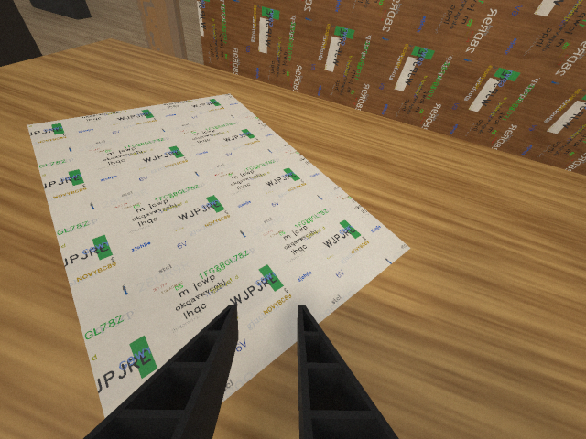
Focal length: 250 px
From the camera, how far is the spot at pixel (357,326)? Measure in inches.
It's roughly 6 in from the lens.

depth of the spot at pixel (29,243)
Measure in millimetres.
Depth: 157 mm.

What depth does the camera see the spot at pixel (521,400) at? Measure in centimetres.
I'd say 14 cm.

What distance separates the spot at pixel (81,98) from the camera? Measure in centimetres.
28 cm.

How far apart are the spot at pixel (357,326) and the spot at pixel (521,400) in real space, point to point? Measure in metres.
Around 0.10 m.

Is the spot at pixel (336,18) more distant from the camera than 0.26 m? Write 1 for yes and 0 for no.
1

